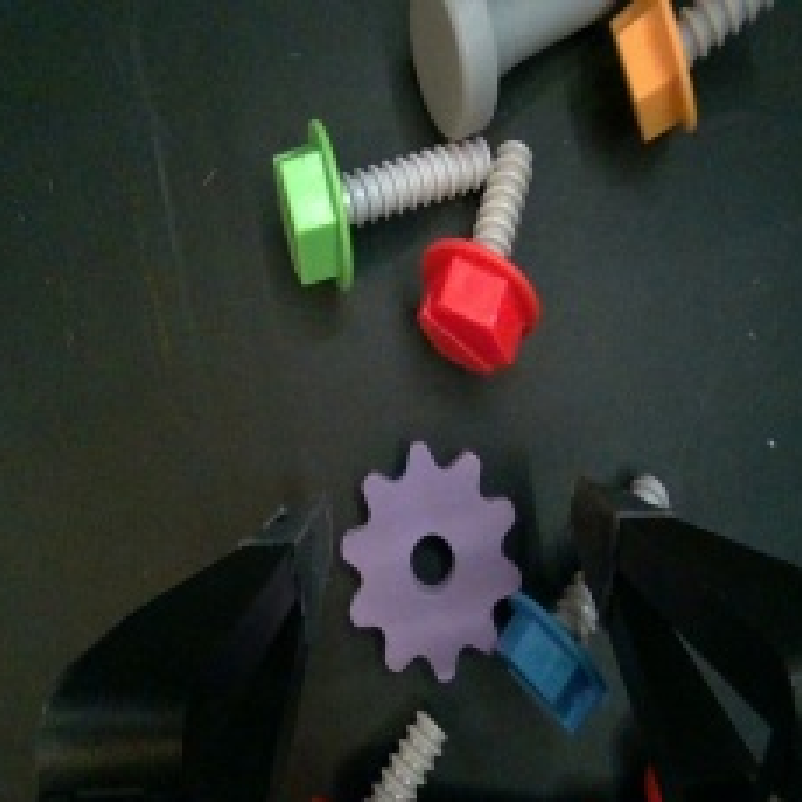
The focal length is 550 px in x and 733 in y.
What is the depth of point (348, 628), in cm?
16.1
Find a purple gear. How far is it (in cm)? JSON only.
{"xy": [415, 618], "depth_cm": 15.8}
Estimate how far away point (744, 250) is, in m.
0.170
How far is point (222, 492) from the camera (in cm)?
16.1
